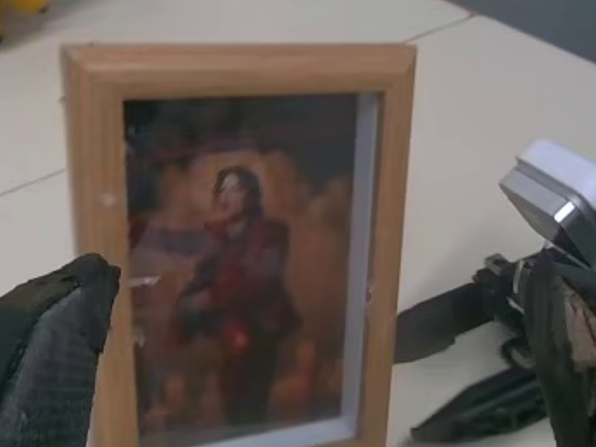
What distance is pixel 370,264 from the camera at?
23.8 cm

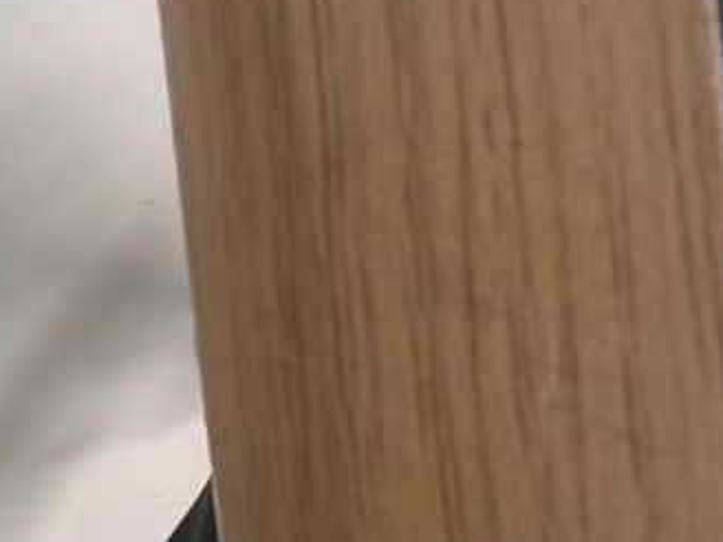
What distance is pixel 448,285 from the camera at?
5.8 cm

